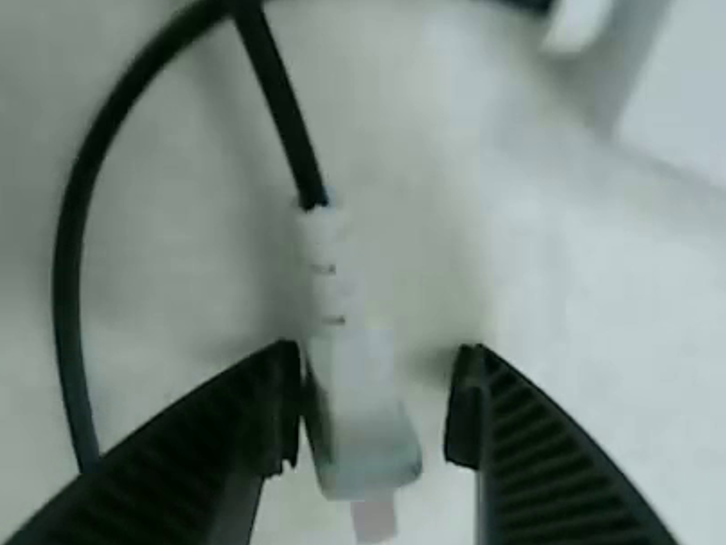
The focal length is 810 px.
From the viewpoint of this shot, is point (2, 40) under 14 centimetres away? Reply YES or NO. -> YES.
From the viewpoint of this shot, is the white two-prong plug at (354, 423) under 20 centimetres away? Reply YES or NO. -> YES.
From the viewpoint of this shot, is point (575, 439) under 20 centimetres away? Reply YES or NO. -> YES.
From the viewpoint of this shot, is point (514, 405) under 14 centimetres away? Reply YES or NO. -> YES.
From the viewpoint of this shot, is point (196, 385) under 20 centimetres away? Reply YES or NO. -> YES.
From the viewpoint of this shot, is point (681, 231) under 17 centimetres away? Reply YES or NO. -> YES.
